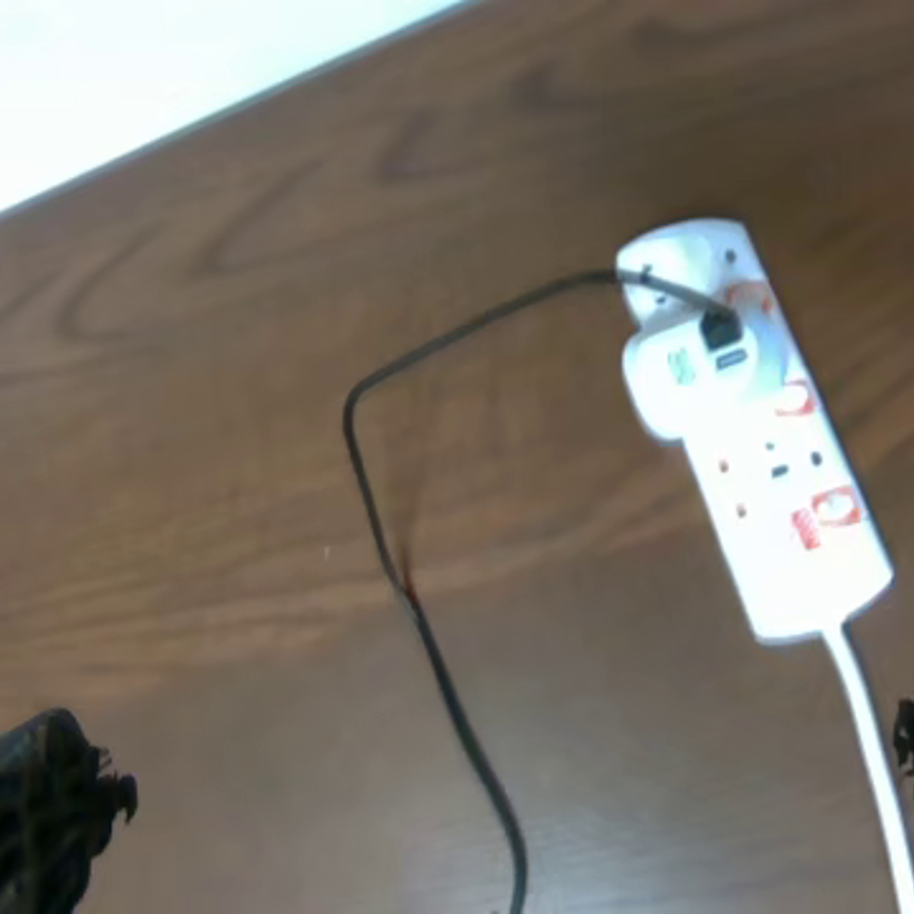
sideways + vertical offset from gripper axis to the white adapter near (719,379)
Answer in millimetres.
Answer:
right 105 and down 51
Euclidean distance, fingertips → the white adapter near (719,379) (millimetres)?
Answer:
298
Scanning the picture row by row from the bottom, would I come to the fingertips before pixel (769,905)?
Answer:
no
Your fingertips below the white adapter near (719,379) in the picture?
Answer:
yes
